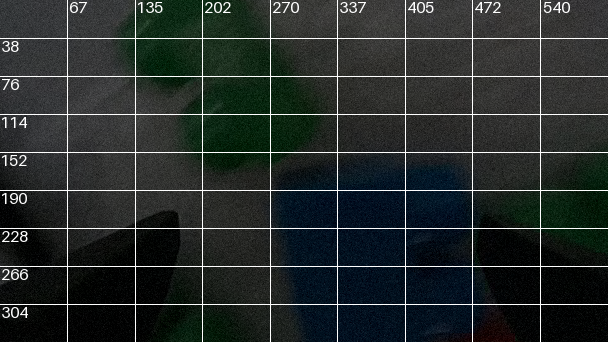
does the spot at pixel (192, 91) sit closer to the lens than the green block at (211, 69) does no
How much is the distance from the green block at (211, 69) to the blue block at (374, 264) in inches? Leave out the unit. 2.9
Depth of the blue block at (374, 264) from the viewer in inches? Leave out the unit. 4.8
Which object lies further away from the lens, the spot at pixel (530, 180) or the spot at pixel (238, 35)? spot at pixel (530, 180)
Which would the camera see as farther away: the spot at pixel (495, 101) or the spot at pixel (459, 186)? spot at pixel (495, 101)
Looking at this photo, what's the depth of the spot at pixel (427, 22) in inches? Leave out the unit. 5.4
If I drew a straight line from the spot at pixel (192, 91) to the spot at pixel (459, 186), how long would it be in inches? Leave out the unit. 3.7
